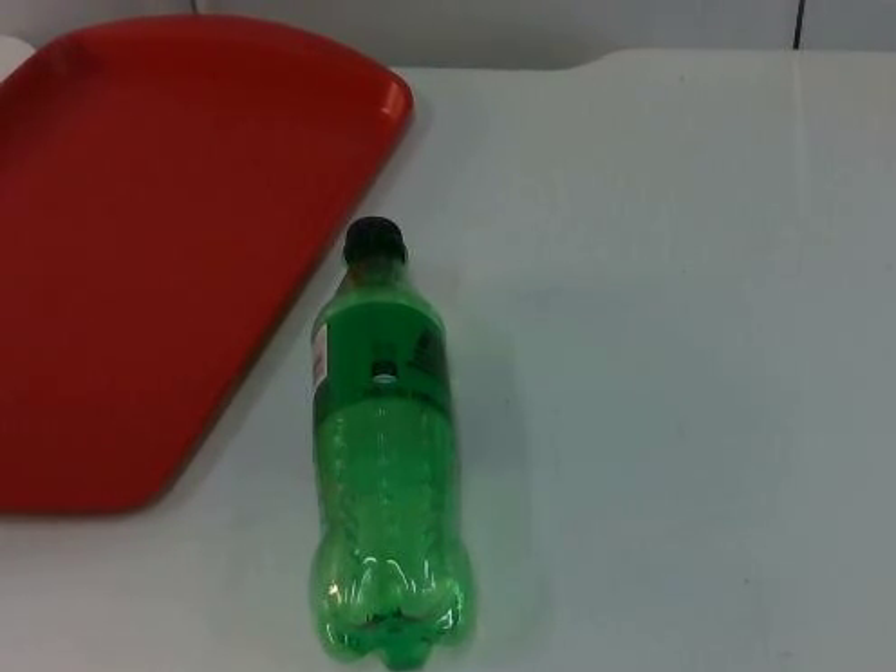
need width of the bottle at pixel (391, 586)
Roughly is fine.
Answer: 2 in
